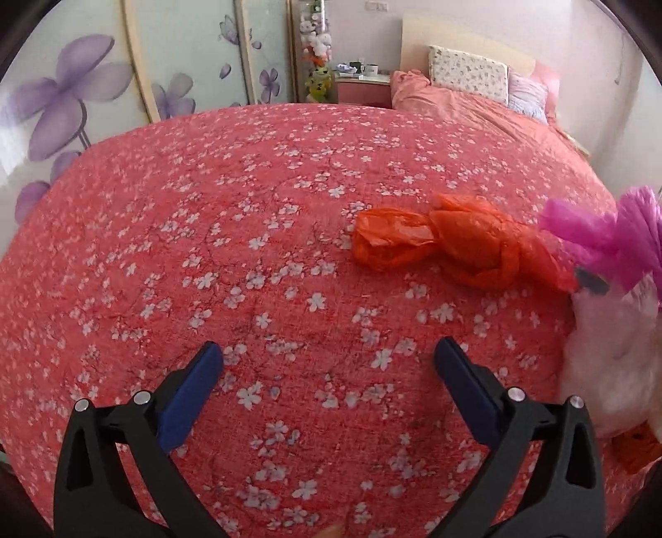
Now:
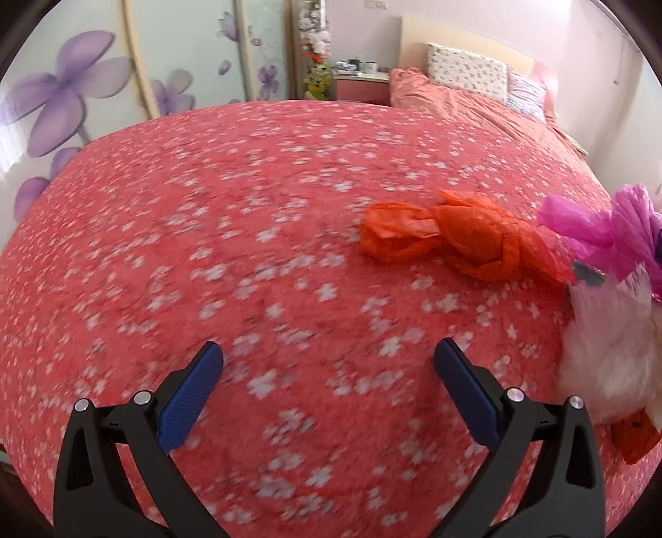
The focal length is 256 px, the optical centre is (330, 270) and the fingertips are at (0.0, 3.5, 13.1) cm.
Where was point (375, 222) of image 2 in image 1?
[367, 229]
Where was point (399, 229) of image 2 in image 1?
[392, 236]
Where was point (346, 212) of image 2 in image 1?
[340, 219]
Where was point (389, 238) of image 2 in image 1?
[382, 246]
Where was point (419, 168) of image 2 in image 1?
[416, 172]
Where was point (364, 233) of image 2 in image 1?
[357, 240]
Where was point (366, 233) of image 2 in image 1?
[358, 240]
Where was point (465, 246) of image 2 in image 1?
[462, 253]
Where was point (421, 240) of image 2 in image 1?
[415, 247]
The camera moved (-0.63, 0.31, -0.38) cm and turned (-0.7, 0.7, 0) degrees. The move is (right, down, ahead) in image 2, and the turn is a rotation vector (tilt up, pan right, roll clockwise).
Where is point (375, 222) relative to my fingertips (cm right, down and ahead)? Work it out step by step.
Same point in image 1: (367, 229)
Lens distortion: small
Corrected for the turn = (367, 229) rotated by (0.7, -0.7, 0) degrees = (364, 226)
Parallax in x = 364 - 375 = -11 px
Pixels from centre = 364 - 330 = 34 px
Depth = (focal length * move right - pixels from centre * move ahead) / parallax = (256 * (-0.63) - 34 * (-0.38)) / (-11) = (-161.28 - (-12.92)) / (-11) = -148.36 / (-11) = 13.5 cm
Right of the camera = (x - centre x) * depth / focal length = (375 - 330) * 13.5 / 256 = 2.4 cm
Down from the camera = (y - centre y) * depth / focal length = (222 - 270) * 13.5 / 256 = -2.5 cm
Offset = (right, down, depth) - fingertips = (2.4, -2.5, 13.5) - (0.0, 3.5, 13.1) = (2.4, -6.0, 0.4) cm
Between the fingers? no
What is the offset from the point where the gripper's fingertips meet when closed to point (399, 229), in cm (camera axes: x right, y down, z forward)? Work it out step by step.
Same point in image 1: (392, 236)
Lens distortion: small
Corrected for the turn = (392, 236) rotated by (0.7, -0.7, 0) degrees = (389, 233)
Parallax in x = 389 - 399 = -10 px
Pixels from centre = 389 - 330 = 59 px
Depth = (focal length * move right - pixels from centre * move ahead) / parallax = (256 * (-0.63) - 59 * (-0.38)) / (-10) = (-161.28 - (-22.42)) / (-10) = -138.86 / (-10) = 13.9 cm
Right of the camera: about 3.9 cm
Down from the camera: about -2.3 cm
Offset = (right, down, depth) - fingertips = (3.9, -2.3, 13.9) - (0.0, 3.5, 13.1) = (3.9, -5.8, 0.8) cm
Between the fingers? no
